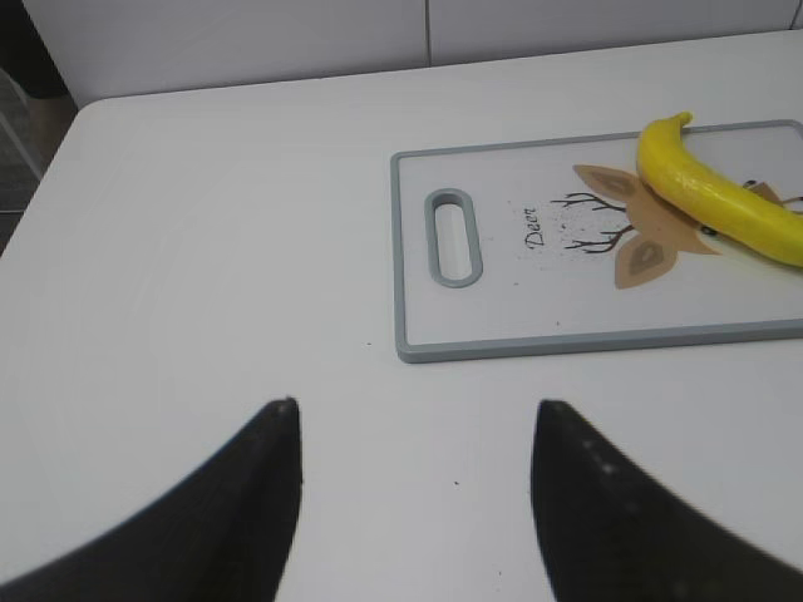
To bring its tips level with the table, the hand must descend 235 millimeters.
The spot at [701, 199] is 34 millimeters above the table.
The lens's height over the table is 346 millimeters.
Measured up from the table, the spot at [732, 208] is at 38 millimeters.
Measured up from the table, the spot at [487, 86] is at 0 millimeters.
